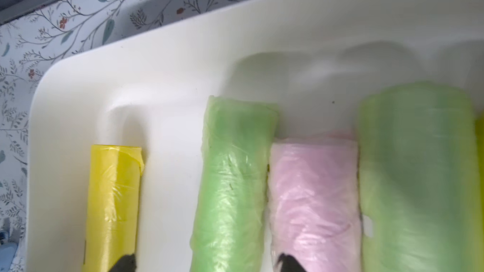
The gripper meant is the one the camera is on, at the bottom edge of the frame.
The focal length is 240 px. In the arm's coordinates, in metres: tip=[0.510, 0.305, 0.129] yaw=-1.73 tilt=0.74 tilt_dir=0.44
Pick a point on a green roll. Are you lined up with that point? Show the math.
Green roll: at (230, 204)
Spot straight below the gripper: (254, 234)
Gap right in the image ≈ -0.014 m
Gap up in the image ≈ 0.016 m
Image right, in the arm's axes = (cos(yaw), sin(yaw)) = (cos(-1.73), sin(-1.73)) = (-0.159, -0.987)
Image up, in the arm's axes = (-sin(yaw), cos(yaw)) = (0.987, -0.159)
Move = gap right * image right + gap up * image up = -0.014 * (-0.159, -0.987) + 0.016 * (0.987, -0.159) = (0.018, 0.011) m
Goal = tip + move = (0.510, 0.305) + (0.018, 0.011) = (0.528, 0.316) m
Length of the move = sqrt(0.018^2 + 0.011^2) = 0.021 m
Lined up (within 0.02 m)? 0.021 >= 0.02, so no
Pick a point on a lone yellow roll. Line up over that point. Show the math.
Lone yellow roll: at (112, 200)
Spot straight below the gripper: (254, 234)
Gap right in the image ≈ -0.129 m
Gap up in the image ≈ 0.011 m
Image right, in the arm's axes = (cos(yaw), sin(yaw)) = (cos(-1.73), sin(-1.73)) = (-0.159, -0.987)
Image up, in the arm's axes = (-sin(yaw), cos(yaw)) = (0.987, -0.159)
Move = gap right * image right + gap up * image up = -0.129 * (-0.159, -0.987) + 0.011 * (0.987, -0.159) = (0.031, 0.126) m
Goal = tip + move = (0.510, 0.305) + (0.031, 0.126) = (0.541, 0.431) m
Length of the move = sqrt(0.031^2 + 0.126^2) = 0.130 m
Lined up before moving (within 0.02 m)? 0.130 >= 0.02, so no
